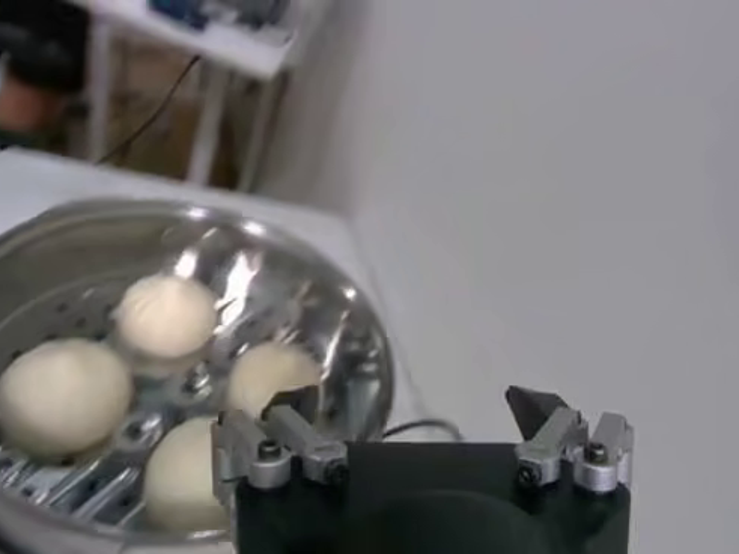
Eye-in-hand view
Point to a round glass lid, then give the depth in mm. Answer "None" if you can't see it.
None
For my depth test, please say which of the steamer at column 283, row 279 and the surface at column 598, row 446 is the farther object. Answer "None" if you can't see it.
The steamer at column 283, row 279 is the more distant one.
